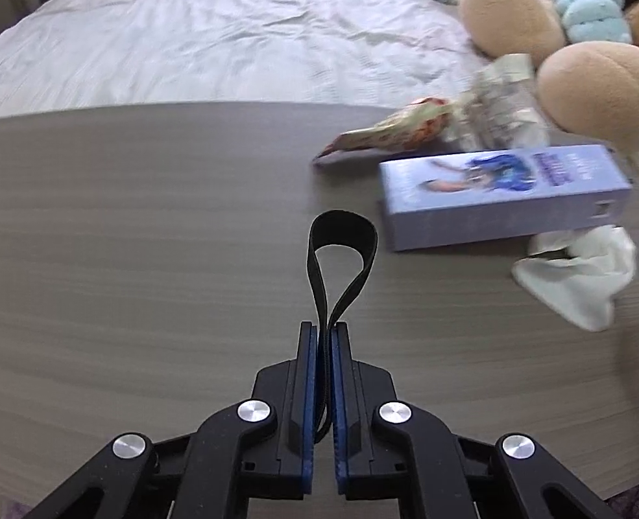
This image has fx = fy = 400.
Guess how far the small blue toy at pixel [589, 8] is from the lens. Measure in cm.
Estimated at 55.5 cm.
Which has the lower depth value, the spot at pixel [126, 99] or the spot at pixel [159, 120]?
The closer one is the spot at pixel [159, 120].
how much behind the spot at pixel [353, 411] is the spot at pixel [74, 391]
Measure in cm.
Roughly 7.9 cm.
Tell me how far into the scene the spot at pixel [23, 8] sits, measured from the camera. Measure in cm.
Looks like 84.2 cm.
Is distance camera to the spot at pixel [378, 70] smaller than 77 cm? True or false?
True.
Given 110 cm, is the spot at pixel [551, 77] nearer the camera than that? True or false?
True.
